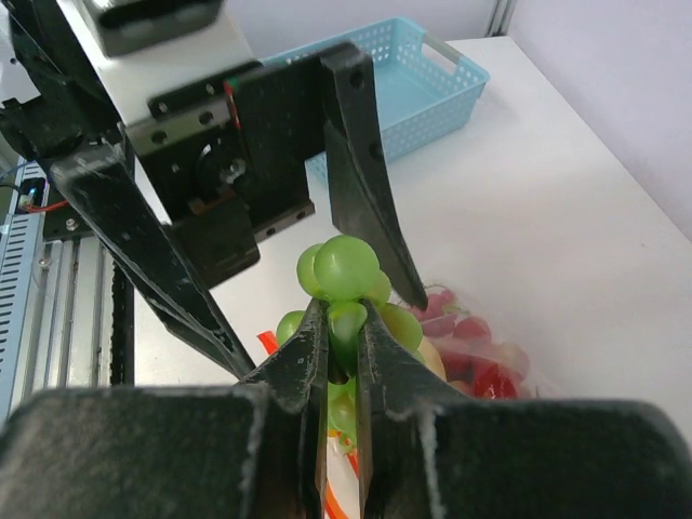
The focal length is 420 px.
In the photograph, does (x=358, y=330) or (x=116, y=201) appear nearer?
(x=358, y=330)

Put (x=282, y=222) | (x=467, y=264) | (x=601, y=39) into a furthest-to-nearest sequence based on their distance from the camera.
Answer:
(x=601, y=39)
(x=467, y=264)
(x=282, y=222)

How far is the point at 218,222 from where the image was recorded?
0.200m

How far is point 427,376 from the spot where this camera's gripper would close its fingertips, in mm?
71

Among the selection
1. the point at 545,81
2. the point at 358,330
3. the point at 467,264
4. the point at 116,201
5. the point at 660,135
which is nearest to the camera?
the point at 358,330

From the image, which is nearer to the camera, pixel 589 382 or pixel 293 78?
pixel 293 78

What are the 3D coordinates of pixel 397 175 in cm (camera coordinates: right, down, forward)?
(6.7, -11.8, 59.6)

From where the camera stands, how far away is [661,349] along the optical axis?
0.468 metres

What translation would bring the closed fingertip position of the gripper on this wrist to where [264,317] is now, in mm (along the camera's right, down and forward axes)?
(-91, 47, 313)

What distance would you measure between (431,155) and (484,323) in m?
0.301

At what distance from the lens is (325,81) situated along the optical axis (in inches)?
7.05

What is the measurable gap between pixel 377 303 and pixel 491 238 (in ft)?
1.436

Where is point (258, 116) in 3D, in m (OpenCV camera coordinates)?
(-0.038, -0.060, 0.176)

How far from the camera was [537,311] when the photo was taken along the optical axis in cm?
48.6

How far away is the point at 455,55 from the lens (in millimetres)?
630

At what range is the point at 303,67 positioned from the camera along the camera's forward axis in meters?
0.176

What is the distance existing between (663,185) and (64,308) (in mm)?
784

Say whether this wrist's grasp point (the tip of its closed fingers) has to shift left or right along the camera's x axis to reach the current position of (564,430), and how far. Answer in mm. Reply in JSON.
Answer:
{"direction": "right", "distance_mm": 18}

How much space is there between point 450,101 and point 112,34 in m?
0.514

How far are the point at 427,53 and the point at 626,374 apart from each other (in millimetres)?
559

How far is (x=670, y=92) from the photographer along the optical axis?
557 millimetres

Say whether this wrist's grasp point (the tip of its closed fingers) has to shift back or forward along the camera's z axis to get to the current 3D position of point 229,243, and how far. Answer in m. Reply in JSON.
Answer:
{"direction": "forward", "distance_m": 0.063}

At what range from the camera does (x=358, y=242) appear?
0.418 feet

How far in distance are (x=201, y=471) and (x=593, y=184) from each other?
695 mm

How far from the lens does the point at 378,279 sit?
140 mm

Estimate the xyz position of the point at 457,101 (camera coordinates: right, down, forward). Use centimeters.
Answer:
(15.2, -22.2, 59.0)

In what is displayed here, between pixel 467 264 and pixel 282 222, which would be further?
pixel 467 264
